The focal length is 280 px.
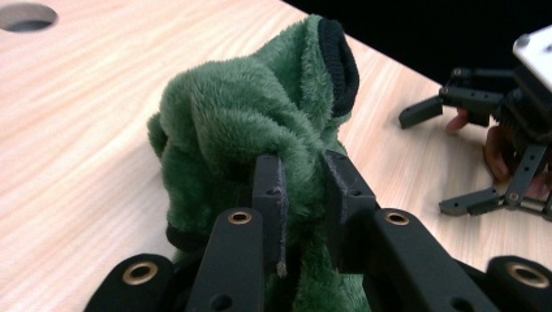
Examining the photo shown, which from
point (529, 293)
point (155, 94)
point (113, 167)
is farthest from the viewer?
point (155, 94)

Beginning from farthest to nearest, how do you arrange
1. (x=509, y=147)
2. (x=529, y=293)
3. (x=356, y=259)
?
(x=509, y=147) → (x=356, y=259) → (x=529, y=293)

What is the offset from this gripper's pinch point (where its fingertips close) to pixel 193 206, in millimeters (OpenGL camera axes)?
(-46, -15, -9)

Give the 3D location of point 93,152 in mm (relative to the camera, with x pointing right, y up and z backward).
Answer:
(-129, 2, -199)

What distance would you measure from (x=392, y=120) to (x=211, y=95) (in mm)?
244

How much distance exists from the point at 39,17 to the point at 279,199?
0.348 meters

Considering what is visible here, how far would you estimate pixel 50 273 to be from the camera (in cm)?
15.3

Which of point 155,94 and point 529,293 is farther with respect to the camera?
point 155,94

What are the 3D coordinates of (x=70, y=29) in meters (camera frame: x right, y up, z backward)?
(-0.194, 0.120, -0.266)

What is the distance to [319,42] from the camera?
0.124 m

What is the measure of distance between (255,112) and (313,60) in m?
0.039

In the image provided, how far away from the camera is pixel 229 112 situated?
100mm

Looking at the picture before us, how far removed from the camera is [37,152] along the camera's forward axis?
0.623 feet

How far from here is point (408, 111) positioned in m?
0.273

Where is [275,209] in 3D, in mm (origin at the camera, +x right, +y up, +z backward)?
(0, -15, -76)

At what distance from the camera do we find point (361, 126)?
0.280 m

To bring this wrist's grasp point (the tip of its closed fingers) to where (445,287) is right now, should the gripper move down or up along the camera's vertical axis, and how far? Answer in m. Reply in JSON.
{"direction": "down", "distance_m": 0.017}

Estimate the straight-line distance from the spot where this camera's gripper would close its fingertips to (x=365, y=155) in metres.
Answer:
0.164

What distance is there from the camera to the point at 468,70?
262 mm

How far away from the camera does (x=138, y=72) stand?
0.830 feet

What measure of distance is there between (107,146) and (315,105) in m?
0.164

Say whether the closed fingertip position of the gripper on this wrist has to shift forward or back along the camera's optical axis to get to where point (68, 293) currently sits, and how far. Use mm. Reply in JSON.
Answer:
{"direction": "forward", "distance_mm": 38}

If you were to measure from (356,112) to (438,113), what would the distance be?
0.078 m

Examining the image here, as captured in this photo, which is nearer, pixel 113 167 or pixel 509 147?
pixel 113 167

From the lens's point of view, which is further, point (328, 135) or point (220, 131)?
point (328, 135)

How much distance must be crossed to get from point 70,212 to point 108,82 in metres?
0.118

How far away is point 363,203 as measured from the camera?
7.6 centimetres
